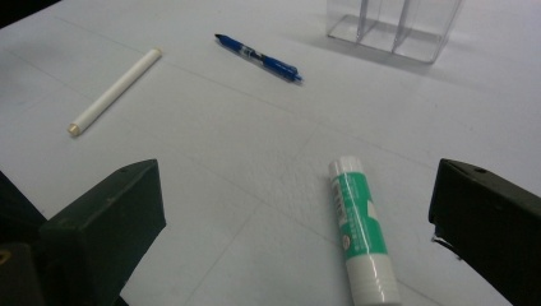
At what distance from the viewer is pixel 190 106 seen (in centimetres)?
29.4

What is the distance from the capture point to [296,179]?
0.226 metres

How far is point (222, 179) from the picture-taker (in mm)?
235

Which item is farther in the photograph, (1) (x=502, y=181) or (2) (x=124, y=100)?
(2) (x=124, y=100)

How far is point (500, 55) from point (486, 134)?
0.117 metres

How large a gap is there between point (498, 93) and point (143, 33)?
43.5cm

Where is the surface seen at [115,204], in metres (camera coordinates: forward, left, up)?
(0.066, 0.037, -0.013)

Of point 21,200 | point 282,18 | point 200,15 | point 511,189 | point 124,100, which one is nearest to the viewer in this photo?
point 511,189

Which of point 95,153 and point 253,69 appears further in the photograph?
point 253,69

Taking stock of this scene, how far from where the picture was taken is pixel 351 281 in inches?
6.43

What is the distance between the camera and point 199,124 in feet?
0.906

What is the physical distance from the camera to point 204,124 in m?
0.275

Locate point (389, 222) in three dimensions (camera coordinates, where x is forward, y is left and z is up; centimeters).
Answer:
(19.5, -8.5, -5.0)

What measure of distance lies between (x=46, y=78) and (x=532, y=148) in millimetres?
523

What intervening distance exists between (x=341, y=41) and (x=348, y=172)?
203 millimetres

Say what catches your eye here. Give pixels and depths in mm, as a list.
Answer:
- glue stick [361,235]: 167 mm

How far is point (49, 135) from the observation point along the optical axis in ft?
0.961

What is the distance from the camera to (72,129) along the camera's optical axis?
0.279 meters
